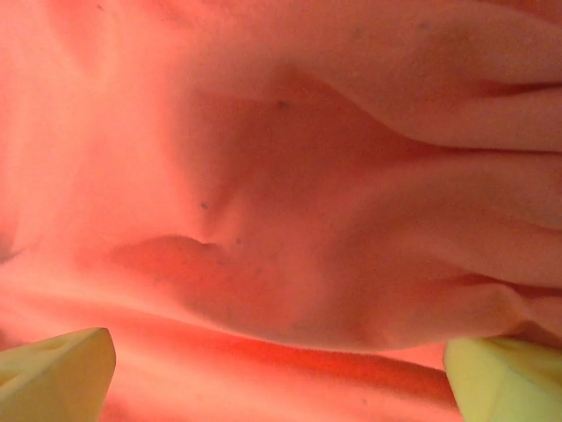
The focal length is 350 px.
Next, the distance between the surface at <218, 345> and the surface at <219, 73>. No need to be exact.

4 inches

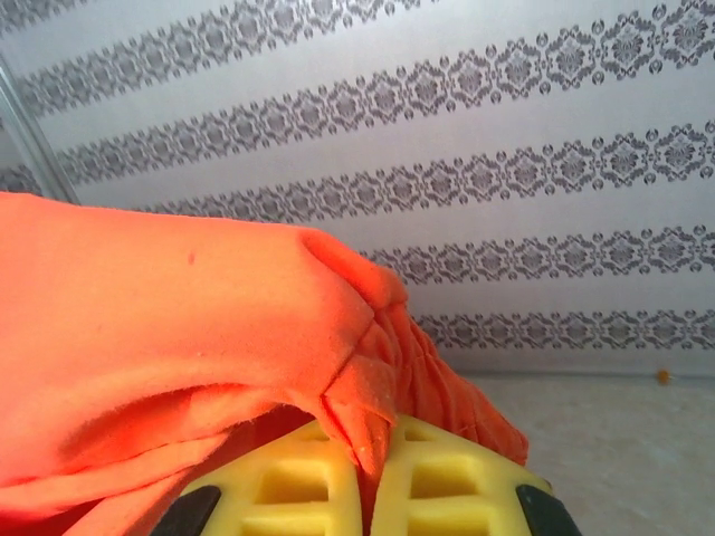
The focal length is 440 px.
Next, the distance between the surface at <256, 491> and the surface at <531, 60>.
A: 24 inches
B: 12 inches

A

